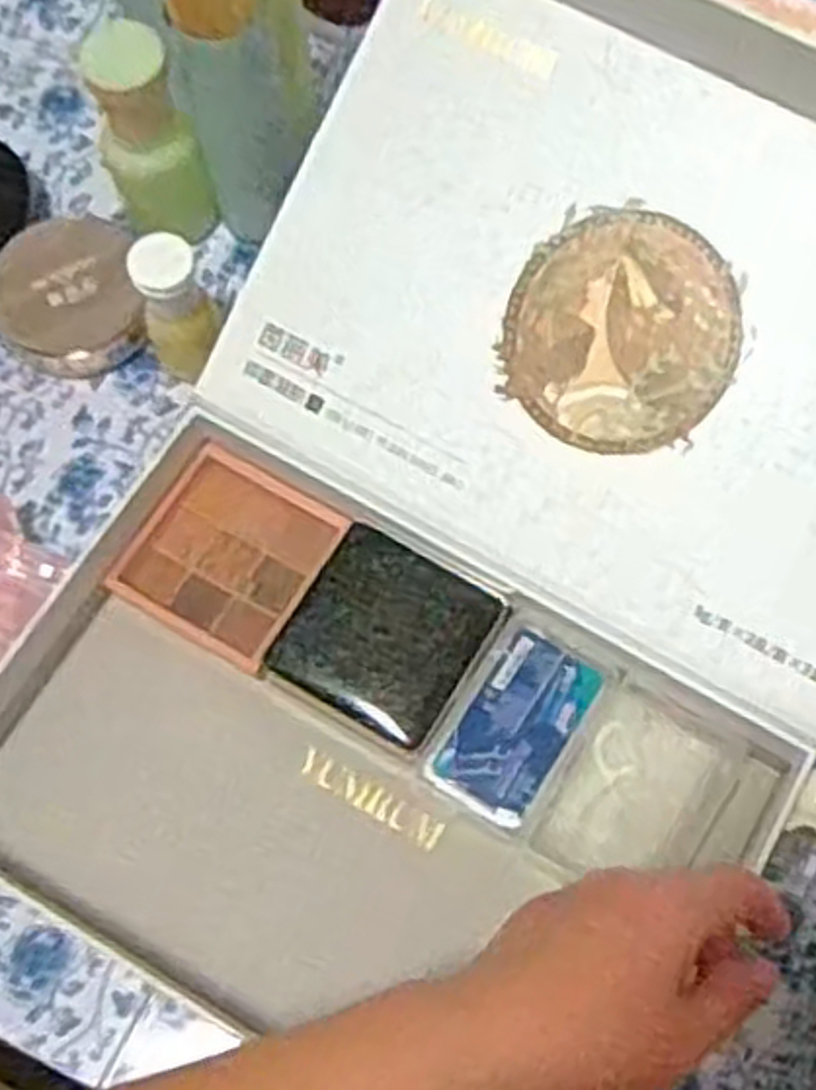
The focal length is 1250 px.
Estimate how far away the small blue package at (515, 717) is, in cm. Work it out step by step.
Edge pixels: (561, 647), (466, 803)
Physical span ≈ 6.9 cm
Span in the image = sqrt((561 - 466)^2 + (803 - 647)^2) = 183 px
Distance = focal length * physical span / span in the image = 1250 * 6.9 / 183 = 47.1 cm
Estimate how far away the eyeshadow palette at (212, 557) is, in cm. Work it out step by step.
Edge pixels: (275, 475), (176, 631)
Physical span ≈ 7.4 cm
Span in the image = sqrt((275 - 176)^2 + (631 - 475)^2) = 185 px
Distance = focal length * physical span / span in the image = 1250 * 7.4 / 185 = 50.0 cm
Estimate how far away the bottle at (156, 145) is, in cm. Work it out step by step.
Edge pixels: (112, 18), (191, 245)
Physical span ≈ 10.2 cm
Span in the image = sqrt((191 - 112)^2 + (245 - 18)^2) = 240 px
Distance = focal length * physical span / span in the image = 1250 * 10.2 / 240 = 53.1 cm
